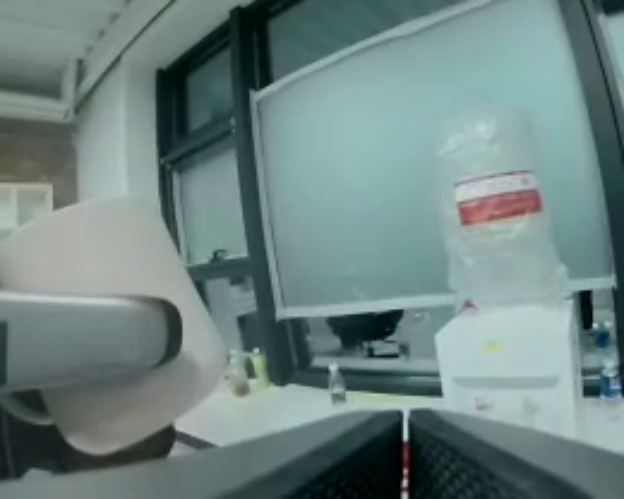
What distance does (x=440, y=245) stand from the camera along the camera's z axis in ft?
4.510

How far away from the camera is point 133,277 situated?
0.460 feet

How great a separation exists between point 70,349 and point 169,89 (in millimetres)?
2963

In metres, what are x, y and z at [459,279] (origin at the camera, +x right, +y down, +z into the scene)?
(0.332, 0.071, 0.774)

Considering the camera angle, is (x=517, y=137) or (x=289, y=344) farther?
(x=289, y=344)

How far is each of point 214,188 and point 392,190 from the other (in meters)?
1.230

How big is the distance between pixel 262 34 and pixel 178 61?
81.6 cm

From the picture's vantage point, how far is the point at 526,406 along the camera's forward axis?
65.5cm

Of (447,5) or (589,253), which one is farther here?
(447,5)

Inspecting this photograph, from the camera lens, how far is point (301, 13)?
6.040 feet

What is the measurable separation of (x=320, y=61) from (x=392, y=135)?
22.89 inches

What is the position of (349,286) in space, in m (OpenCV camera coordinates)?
(0.170, 0.174, 1.684)

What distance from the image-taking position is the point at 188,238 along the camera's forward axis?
2.498m

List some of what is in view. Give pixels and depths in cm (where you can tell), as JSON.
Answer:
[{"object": "cup", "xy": [104, 250], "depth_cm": 13.3}, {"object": "white water dispenser", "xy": [505, 344]}]

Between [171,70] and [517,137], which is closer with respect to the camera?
[517,137]

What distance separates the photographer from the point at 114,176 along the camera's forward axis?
8.198ft

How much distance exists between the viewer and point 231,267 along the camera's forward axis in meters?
2.119

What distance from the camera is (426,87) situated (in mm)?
1345
